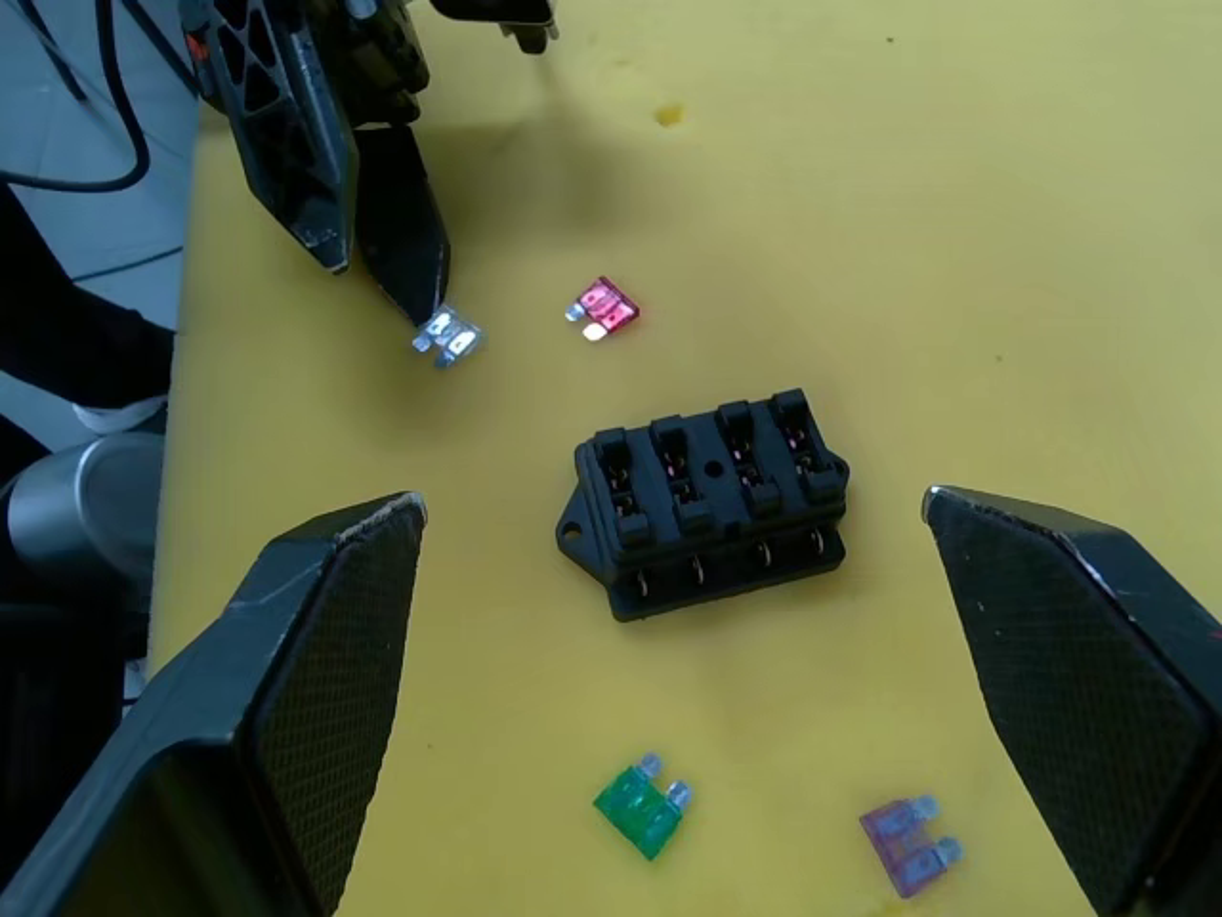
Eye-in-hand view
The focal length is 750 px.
To pick up the green fuse, how wide is it across? Roughly is fine. 2 centimeters
How much distance separates the camera from the green fuse? Roughly is fine. 17 centimeters
